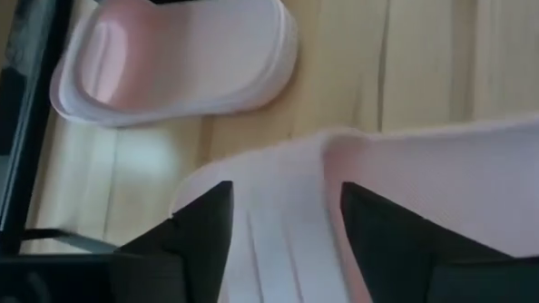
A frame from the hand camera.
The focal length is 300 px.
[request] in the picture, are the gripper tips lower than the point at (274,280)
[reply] No.
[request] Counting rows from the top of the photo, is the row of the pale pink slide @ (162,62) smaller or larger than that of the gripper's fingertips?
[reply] Smaller.
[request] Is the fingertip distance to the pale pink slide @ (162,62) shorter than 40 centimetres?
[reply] Yes.
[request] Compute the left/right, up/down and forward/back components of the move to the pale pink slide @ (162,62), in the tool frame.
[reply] 9.5 centimetres to the left, 3.5 centimetres up, 16.4 centimetres forward.
